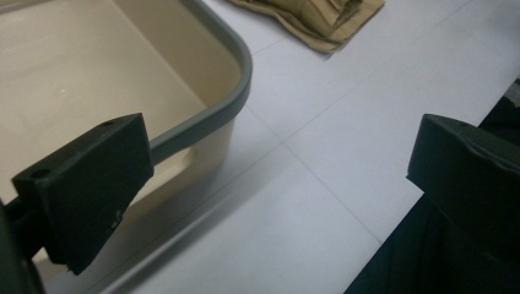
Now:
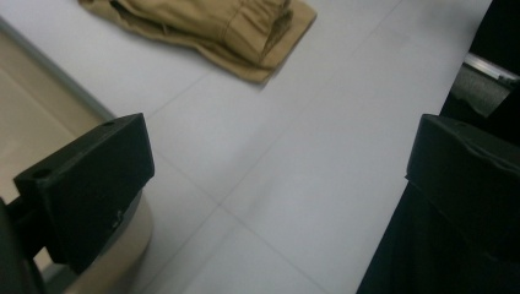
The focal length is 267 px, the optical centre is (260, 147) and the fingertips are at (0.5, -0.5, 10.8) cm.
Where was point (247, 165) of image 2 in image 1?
[307, 117]
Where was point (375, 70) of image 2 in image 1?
[434, 59]
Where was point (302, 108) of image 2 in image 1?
[361, 80]
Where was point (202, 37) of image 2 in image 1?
[282, 8]
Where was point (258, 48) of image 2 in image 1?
[330, 21]
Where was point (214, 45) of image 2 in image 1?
[290, 16]
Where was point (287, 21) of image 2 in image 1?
[357, 4]
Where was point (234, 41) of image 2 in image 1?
[310, 13]
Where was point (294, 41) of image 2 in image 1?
[361, 22]
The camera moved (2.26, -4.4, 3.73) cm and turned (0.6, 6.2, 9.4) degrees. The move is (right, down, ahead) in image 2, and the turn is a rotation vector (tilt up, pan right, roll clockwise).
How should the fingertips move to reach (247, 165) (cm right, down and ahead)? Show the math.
Match in image 1: (307, 117)
Lens distortion: small
Corrected for the turn = (307, 117) rotated by (-0.6, -6.2, -9.4) degrees = (273, 115)
Disparity in y = 115 - 165 = -50 px
Pixels from centre = 115 - 147 = -32 px
Depth = (focal length * move down - pixels from centre * move ahead) / disparity = (267 * (-4.4) - (-32) * 3.73) / (-50) = (-1174.8 - (-119.36)) / (-50) = -1055.44 / (-50) = 21.1 cm
Right of the camera = (x - centre x) * depth / focal length = (247 - 260) * 21.1 / 267 = -1.0 cm
Down from the camera = (y - centre y) * depth / focal length = (165 - 147) * 21.1 / 267 = 1.4 cm
Offset = (right, down, depth) - fingertips = (-1.0, 1.4, 21.1) - (0.5, -0.5, 10.8) = (-1.5, 1.9, 10.3) cm
Would closing now pinch that exact spot? no
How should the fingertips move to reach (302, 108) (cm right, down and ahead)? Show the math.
Match in image 1: (361, 80)
Lens distortion: small
Corrected for the turn = (361, 80) rotated by (-0.6, -6.2, -9.4) degrees = (318, 72)
Disparity in y = 72 - 108 = -36 px
Pixels from centre = 72 - 147 = -75 px
Depth = (focal length * move down - pixels from centre * move ahead) / disparity = (267 * (-4.4) - (-75) * 3.73) / (-36) = (-1174.8 - (-279.75)) / (-36) = -895.05 / (-36) = 24.9 cm
Right of the camera = (x - centre x) * depth / focal length = (302 - 260) * 24.9 / 267 = 3.9 cm
Down from the camera = (y - centre y) * depth / focal length = (108 - 147) * 24.9 / 267 = -3.6 cm
Offset = (right, down, depth) - fingertips = (3.9, -3.6, 24.9) - (0.5, -0.5, 10.8) = (3.4, -3.1, 14.1) cm
Would closing now pinch that exact spot? no
